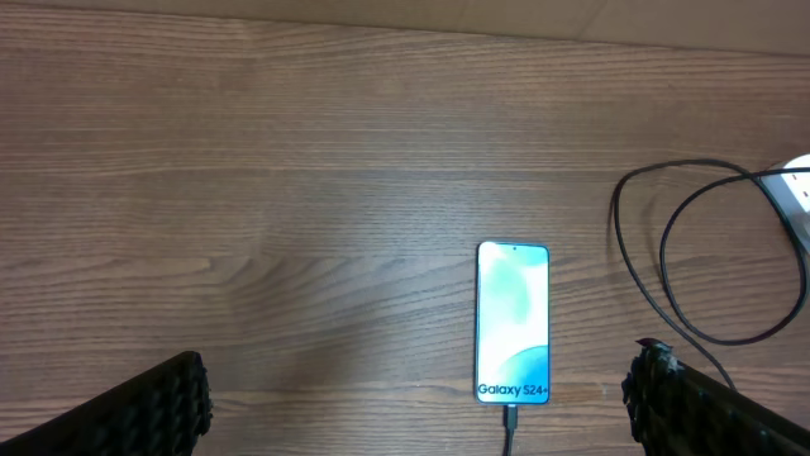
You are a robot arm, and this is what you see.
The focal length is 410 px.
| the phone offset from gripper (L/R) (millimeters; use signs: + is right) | +106 |
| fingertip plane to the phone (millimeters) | 243 |
